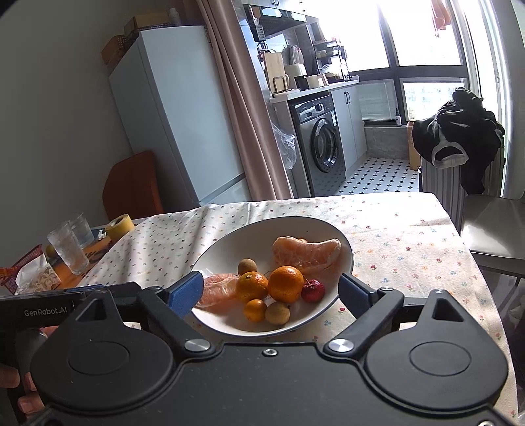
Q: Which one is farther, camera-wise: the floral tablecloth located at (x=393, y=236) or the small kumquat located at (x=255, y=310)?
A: The floral tablecloth
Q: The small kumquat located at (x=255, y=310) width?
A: 2 centimeters
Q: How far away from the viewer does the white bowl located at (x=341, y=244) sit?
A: 28 centimeters
